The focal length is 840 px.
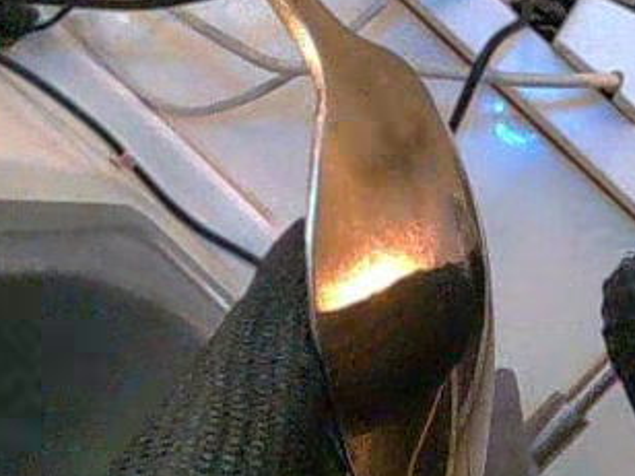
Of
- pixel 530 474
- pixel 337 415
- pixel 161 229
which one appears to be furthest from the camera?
pixel 161 229

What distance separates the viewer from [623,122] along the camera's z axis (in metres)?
0.485

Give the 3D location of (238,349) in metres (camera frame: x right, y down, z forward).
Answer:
(-0.007, 0.010, 0.076)

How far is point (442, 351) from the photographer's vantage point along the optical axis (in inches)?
3.43

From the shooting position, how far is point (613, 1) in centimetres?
46.7

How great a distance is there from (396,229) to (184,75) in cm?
48.8

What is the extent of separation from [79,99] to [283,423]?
510 millimetres

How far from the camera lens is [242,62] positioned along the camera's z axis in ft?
1.744

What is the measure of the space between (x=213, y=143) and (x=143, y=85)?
6.0 centimetres

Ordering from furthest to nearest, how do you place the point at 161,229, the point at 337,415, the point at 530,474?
the point at 161,229
the point at 530,474
the point at 337,415

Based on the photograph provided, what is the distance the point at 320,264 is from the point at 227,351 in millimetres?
11

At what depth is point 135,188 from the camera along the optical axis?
525mm

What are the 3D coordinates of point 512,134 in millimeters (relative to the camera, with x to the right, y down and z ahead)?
(125, -66, 516)

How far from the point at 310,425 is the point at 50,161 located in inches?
16.23

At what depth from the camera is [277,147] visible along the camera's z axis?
545mm

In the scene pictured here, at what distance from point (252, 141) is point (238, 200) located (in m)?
0.040

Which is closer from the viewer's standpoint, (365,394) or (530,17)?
(365,394)

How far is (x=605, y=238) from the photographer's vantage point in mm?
508

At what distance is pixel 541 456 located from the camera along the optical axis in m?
0.460

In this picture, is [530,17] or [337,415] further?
[530,17]

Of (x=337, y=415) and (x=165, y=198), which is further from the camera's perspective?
(x=165, y=198)

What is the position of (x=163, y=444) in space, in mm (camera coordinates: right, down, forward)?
(-12, 16, 69)

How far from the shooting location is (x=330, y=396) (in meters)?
0.078
